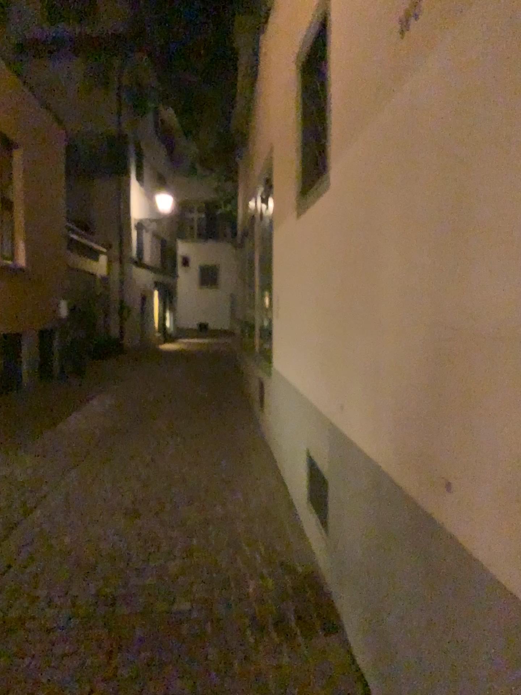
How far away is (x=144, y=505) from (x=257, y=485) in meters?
0.95

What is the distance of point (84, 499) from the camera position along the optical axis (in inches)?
179

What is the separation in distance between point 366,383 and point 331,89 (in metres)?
1.48

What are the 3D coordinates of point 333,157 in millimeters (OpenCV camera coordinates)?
(366, -896, 2873)

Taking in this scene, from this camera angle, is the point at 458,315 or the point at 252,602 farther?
the point at 252,602

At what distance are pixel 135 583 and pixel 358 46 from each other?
283 centimetres

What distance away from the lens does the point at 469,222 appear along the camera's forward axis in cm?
139

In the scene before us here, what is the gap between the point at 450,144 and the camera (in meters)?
1.50

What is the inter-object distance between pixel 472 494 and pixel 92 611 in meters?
2.21

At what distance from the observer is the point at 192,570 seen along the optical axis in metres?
3.30

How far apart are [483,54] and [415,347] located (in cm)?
81

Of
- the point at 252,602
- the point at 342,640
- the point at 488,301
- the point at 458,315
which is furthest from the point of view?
the point at 252,602

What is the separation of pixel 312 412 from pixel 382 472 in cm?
140

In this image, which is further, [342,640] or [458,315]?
[342,640]

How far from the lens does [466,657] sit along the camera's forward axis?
1.39m

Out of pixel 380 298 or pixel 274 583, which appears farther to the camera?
pixel 274 583

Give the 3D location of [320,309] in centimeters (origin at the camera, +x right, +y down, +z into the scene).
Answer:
(34, -17, 325)

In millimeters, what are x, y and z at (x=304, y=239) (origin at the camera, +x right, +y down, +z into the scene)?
(305, -690, 4000)

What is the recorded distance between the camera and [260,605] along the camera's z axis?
289 centimetres

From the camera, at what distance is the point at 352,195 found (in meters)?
2.54

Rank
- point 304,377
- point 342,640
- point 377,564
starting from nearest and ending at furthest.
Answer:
1. point 377,564
2. point 342,640
3. point 304,377

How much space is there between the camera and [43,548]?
3.62m

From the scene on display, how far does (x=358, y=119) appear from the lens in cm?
242
